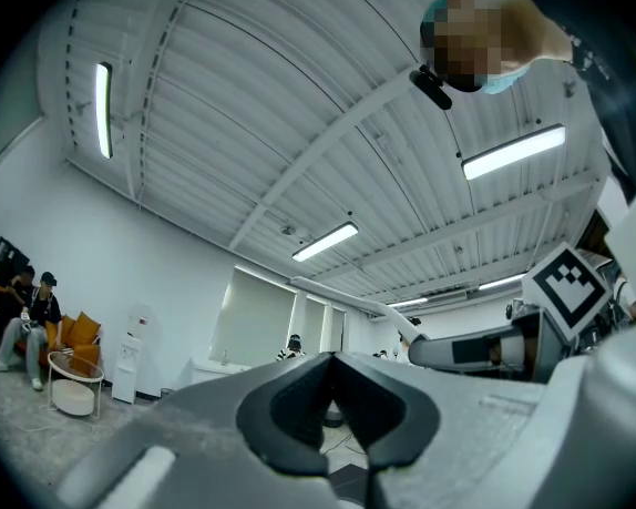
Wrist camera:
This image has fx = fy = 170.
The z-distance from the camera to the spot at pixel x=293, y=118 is 1.2 m.
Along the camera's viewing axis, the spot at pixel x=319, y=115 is 1.2 m out.
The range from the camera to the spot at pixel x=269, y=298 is 3.2 m.
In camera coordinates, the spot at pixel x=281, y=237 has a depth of 2.7 m.
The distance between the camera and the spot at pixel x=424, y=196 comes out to 1.7 m.
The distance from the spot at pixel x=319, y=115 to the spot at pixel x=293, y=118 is 0.2 m.
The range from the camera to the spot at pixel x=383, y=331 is 4.3 m.
